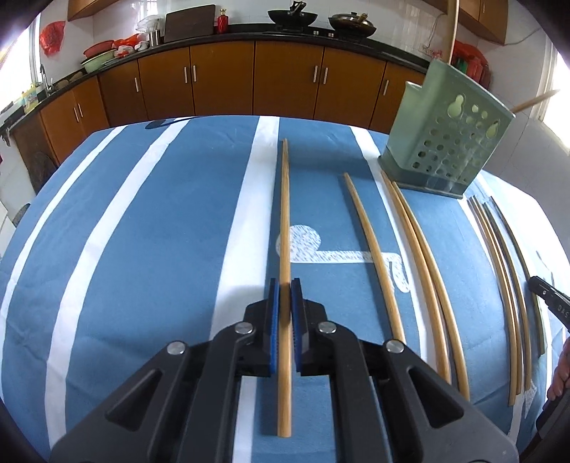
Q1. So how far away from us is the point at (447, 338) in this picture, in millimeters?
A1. 107 mm

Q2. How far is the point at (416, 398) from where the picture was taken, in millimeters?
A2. 41 mm

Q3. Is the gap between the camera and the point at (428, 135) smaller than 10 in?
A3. yes

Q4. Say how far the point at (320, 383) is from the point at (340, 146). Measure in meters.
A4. 0.237 m

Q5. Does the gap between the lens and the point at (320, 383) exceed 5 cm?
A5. yes

